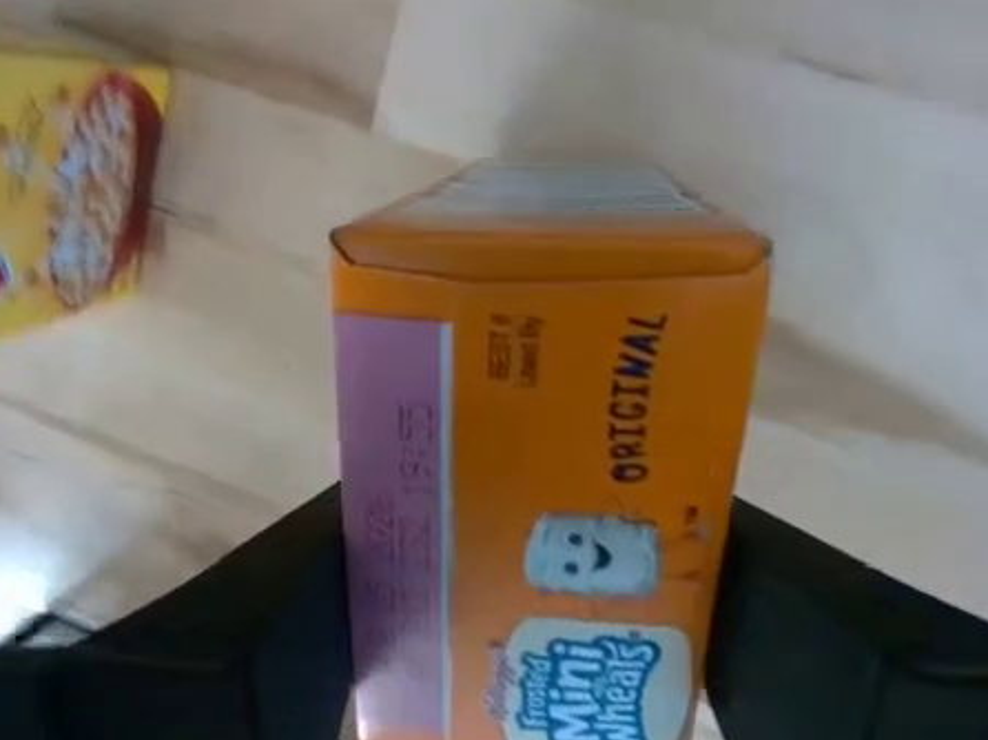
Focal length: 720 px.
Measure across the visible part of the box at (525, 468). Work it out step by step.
Physical span ≈ 4.0 cm
Edges: (342, 463), (734, 474)
Apparent span = sqrt((734 - 342)^2 + (474 - 463)^2) = 392 px
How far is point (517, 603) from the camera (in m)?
0.078
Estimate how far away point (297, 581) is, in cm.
7.0
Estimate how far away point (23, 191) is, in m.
0.167
